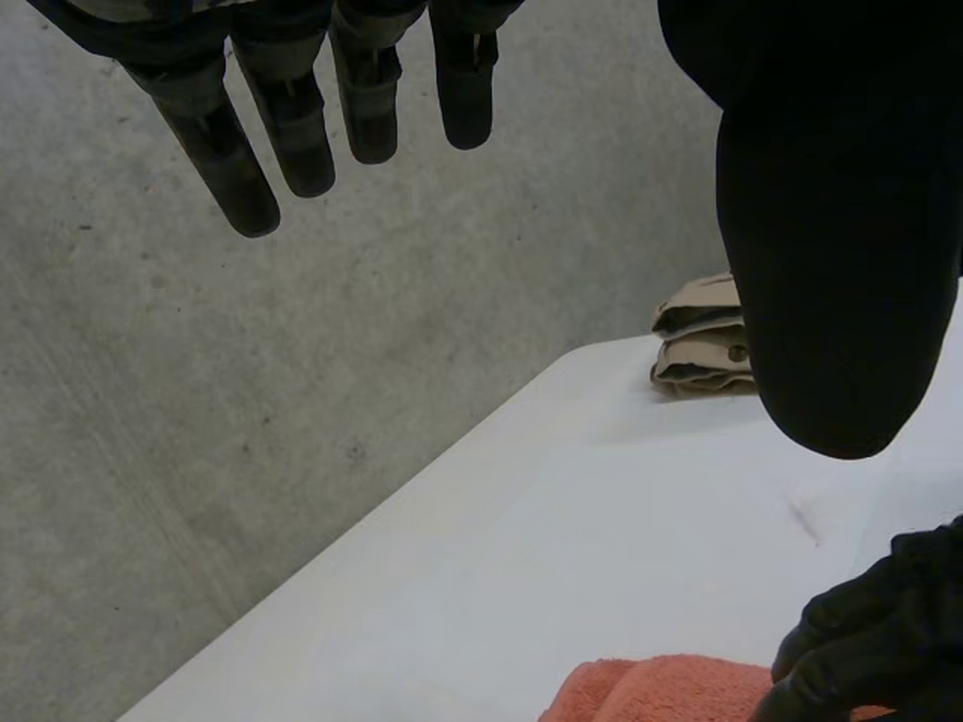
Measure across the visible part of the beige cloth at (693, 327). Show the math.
Physical size ≈ 11.5 cm
Edges: (686, 285), (705, 393)
Size in pixels = √((705 - 686)² + (393 - 285)²) = 110 px
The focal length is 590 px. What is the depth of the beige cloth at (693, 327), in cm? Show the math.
Depth = focal length · physical size / size in pixels = 590 · 11.5 / 110 = 61.7 cm
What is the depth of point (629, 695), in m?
0.272
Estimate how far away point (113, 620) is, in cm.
55.9
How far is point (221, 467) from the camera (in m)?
0.638
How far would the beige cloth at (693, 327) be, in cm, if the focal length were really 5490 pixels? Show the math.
Depth = focal length · physical size / size in pixels = 5490 · 11.5 / 110 = 574.0 cm
